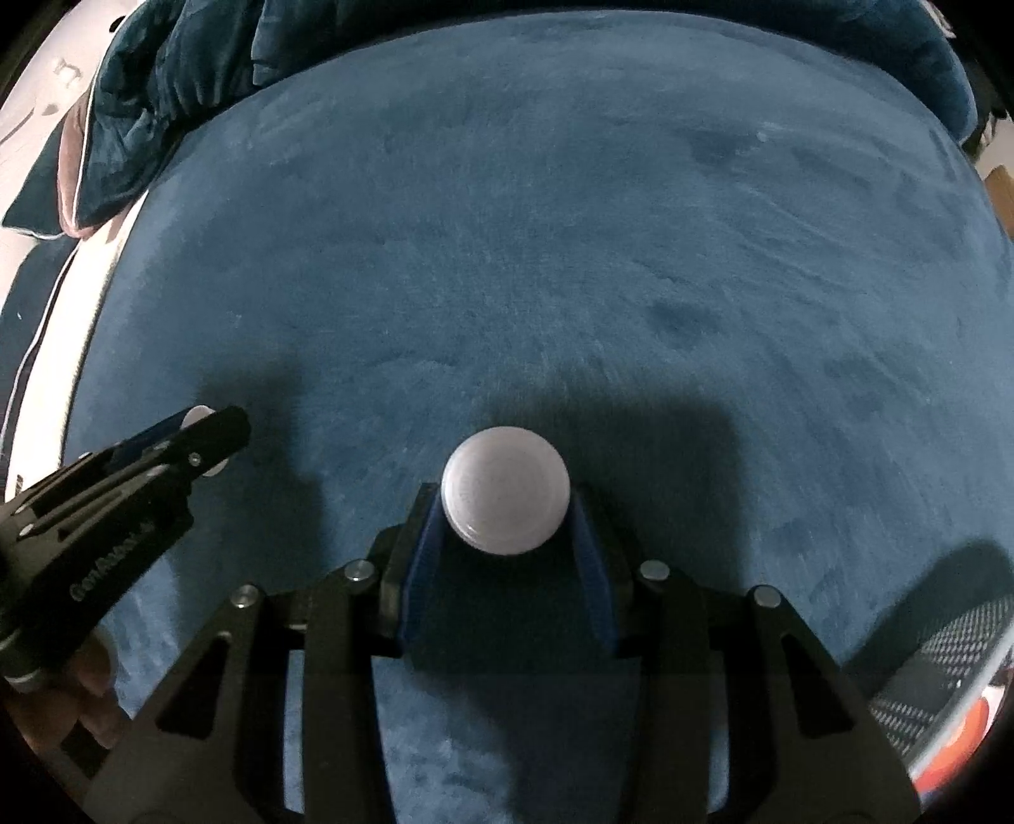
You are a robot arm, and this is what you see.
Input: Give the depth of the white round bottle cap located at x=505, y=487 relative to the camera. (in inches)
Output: 4.4 in.
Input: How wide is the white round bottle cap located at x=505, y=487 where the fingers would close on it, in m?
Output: 0.038 m.
